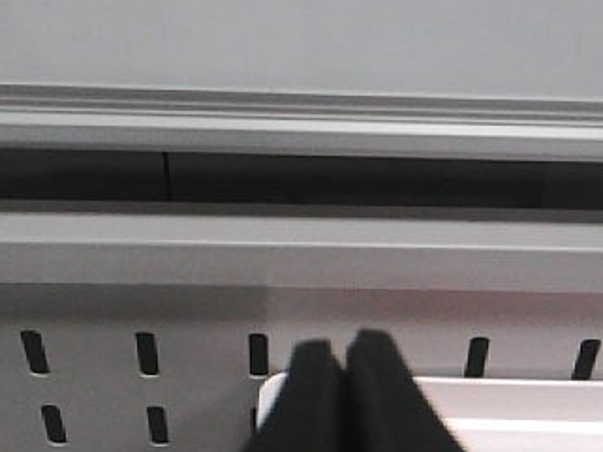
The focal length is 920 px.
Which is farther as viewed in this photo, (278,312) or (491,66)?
(278,312)

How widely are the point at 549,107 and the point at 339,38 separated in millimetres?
64

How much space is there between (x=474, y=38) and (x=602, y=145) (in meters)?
0.05

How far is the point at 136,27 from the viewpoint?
0.25 m

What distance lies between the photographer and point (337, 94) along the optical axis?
0.851ft

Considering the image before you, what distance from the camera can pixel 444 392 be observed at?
13.65 inches

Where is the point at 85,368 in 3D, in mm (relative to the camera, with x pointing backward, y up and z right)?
(-353, -53, -80)

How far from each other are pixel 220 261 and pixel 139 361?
71mm

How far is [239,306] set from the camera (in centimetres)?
32.9

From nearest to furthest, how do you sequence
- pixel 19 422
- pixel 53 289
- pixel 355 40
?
pixel 355 40, pixel 53 289, pixel 19 422

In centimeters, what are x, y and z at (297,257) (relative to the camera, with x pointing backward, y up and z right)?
(-29.8, -1.0, -0.1)

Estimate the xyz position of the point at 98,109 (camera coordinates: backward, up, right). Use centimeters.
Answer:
(-26.6, 3.4, -5.8)

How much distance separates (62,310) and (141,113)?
0.322ft

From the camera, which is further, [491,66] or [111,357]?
[111,357]

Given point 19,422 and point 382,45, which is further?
point 19,422

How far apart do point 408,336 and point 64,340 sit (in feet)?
0.41

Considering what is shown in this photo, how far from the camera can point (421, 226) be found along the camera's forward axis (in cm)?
29.8

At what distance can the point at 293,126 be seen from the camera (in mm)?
262

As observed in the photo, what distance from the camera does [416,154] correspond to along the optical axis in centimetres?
26.5

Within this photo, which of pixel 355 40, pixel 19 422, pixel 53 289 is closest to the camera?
pixel 355 40

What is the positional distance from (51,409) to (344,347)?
12.1 cm

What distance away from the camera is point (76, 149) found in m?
0.27

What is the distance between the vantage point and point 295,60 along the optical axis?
255 mm
